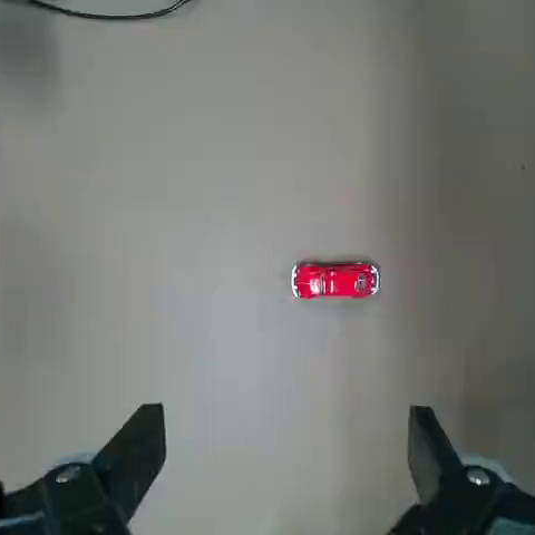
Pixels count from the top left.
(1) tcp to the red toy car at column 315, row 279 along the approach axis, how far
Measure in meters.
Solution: around 0.422 m
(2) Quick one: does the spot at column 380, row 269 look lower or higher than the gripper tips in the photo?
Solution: higher
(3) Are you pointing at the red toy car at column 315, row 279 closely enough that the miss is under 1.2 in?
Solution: yes
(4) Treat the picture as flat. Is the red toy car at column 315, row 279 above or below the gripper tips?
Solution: above
